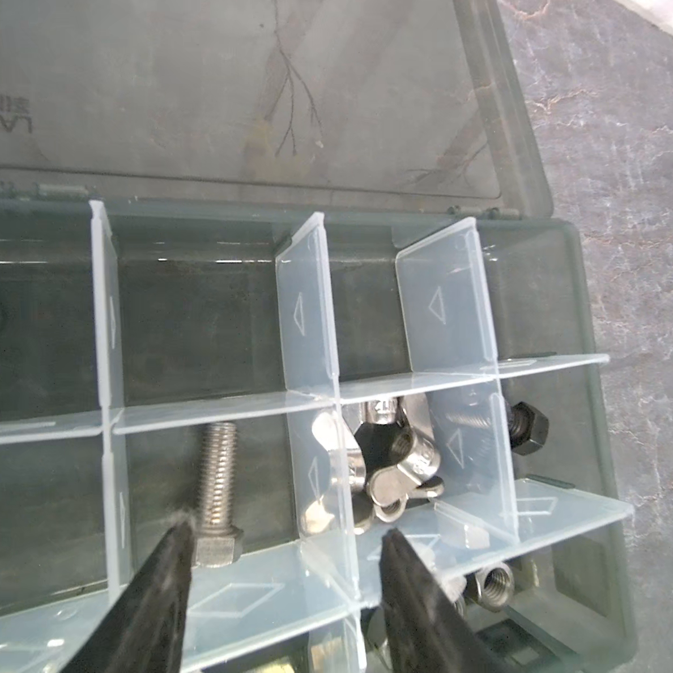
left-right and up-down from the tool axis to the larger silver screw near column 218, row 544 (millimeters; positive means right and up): -24, -44
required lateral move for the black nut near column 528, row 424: right
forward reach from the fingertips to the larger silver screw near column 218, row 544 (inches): 1.3
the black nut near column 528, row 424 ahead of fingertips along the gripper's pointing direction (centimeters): 9.6
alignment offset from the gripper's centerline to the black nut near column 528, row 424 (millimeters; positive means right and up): 130, -45
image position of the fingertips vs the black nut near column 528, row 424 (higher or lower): lower
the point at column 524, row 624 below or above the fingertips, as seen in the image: below
